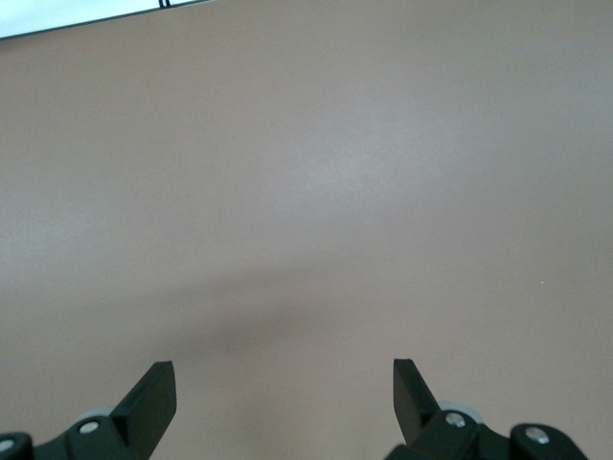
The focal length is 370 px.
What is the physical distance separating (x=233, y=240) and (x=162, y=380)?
0.521 meters

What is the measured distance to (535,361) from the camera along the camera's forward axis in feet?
2.139

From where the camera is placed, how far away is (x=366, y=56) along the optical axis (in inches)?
24.79

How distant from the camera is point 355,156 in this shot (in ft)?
2.098

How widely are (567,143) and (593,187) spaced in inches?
3.51

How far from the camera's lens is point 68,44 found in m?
0.637

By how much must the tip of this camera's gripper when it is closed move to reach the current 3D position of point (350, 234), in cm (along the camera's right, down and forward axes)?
(8.2, -5.5, 48.3)

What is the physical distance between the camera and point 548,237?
2.102ft

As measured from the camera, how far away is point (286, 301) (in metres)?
0.655

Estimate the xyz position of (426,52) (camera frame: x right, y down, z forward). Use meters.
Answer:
(0.201, -0.306, 0.628)

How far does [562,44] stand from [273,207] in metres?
0.565

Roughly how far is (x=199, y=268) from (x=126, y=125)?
281 millimetres

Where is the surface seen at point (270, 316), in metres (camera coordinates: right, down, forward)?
(-0.068, 0.151, 0.657)

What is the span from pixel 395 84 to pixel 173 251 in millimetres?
481

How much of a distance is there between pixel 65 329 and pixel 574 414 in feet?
3.033

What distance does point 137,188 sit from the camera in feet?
2.126

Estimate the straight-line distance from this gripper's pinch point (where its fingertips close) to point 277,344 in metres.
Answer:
0.517

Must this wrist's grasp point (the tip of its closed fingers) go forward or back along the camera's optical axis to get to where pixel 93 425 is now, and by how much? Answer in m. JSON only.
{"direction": "back", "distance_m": 0.059}

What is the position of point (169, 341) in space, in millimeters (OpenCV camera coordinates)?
(-251, 197, 662)

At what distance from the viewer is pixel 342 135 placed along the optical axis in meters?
0.637

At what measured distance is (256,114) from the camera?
0.638 meters

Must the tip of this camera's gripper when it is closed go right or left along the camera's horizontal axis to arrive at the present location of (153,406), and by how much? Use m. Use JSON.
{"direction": "left", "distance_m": 0.044}
